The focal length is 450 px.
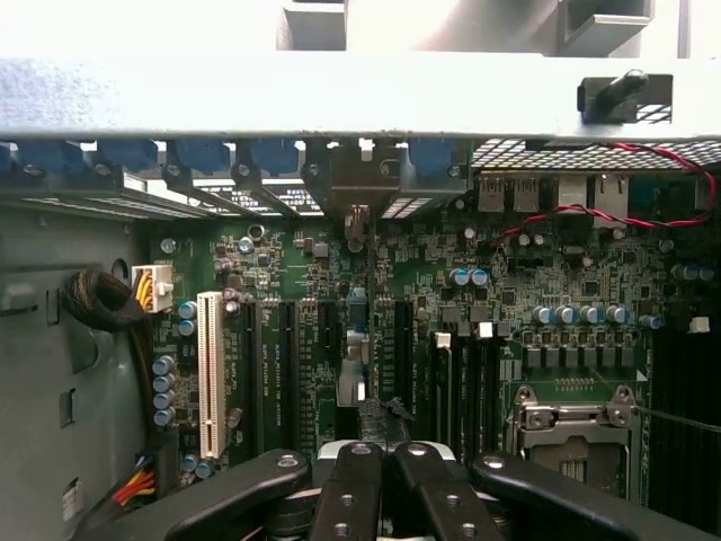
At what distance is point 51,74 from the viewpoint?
86 mm

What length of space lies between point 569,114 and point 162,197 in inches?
5.26

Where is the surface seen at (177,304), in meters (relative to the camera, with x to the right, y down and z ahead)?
(-0.098, 0.016, 0.238)

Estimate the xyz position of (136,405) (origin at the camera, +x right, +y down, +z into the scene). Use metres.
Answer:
(-0.119, 0.069, 0.235)

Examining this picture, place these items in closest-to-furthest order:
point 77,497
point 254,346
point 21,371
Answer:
point 21,371
point 77,497
point 254,346

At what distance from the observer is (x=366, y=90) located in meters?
0.088

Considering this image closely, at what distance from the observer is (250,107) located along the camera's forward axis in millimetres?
87

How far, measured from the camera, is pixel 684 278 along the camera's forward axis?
0.782 ft

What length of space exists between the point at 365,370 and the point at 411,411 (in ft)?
0.258

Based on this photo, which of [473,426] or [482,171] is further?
[473,426]

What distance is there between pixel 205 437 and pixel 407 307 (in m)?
0.125

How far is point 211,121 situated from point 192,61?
1.2 centimetres

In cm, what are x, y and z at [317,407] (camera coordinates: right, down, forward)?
(-2.3, 7.2, 24.3)

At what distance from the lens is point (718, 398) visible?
0.802 feet

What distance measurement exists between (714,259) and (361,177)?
9.01 inches

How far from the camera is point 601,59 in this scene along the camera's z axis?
89mm

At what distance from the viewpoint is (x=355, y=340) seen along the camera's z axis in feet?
0.571

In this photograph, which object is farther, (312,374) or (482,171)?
(312,374)

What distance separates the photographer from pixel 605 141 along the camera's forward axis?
0.094 m

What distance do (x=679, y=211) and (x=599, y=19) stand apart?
4.32 inches

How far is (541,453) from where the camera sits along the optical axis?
24.3 centimetres

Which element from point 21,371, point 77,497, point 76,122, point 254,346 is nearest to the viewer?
point 76,122
